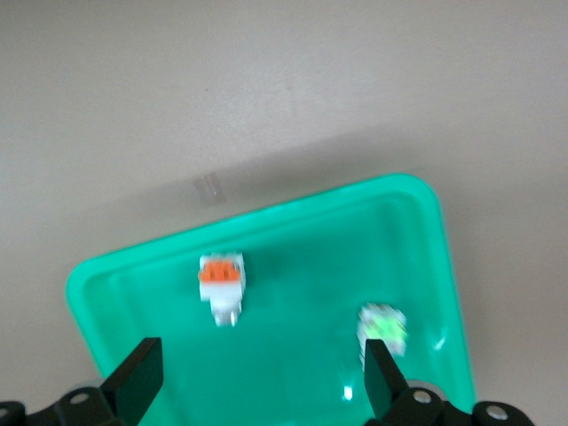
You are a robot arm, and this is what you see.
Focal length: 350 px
What's the camera depth reading for the orange square button at (x=220, y=280) in meters? A rough figure will do.
~0.30 m

The tray at (x=311, y=222) — depth in meters? A rough figure will do.
~0.32 m

Quick check: how far is the green square button at (x=382, y=327) from pixel (x=395, y=77) in meters? A rough figure will do.
~0.22 m

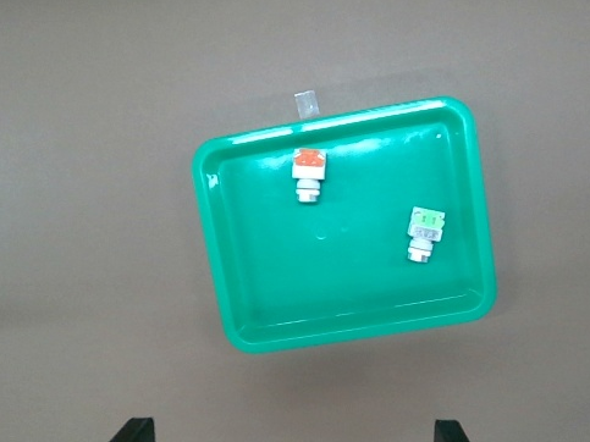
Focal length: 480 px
What's the camera depth reading for the tray at (x=347, y=285) in meters? A rough figure will do.
~0.59 m

Pixel (x=279, y=309) — depth in meters? A rough figure will do.
~0.60 m

Quick check: how far is pixel (x=115, y=233) from the tray at (x=347, y=285) in meters? A rough figure will do.
~0.30 m

